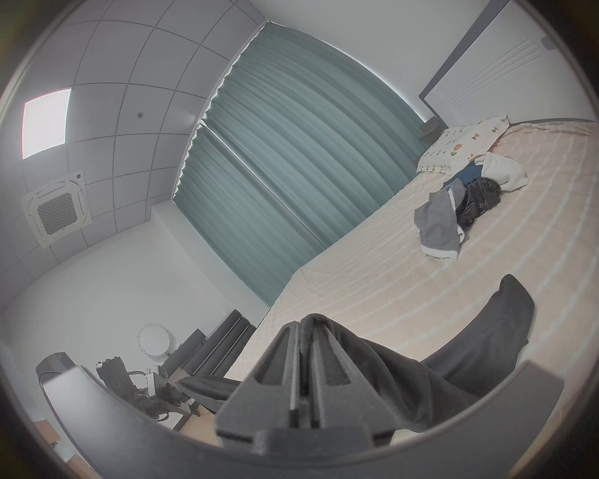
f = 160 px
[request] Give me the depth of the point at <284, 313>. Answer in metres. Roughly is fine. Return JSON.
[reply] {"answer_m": 1.0}
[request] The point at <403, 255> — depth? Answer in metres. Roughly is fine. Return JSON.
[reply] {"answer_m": 0.5}
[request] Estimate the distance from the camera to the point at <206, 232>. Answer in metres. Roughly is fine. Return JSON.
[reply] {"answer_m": 2.6}
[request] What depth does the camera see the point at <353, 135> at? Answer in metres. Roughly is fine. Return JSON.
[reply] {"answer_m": 1.4}
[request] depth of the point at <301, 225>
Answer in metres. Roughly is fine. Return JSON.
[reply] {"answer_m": 2.0}
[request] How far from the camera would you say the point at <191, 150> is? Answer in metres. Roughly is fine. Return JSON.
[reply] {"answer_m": 2.1}
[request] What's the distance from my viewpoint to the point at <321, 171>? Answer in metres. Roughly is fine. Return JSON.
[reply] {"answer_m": 1.6}
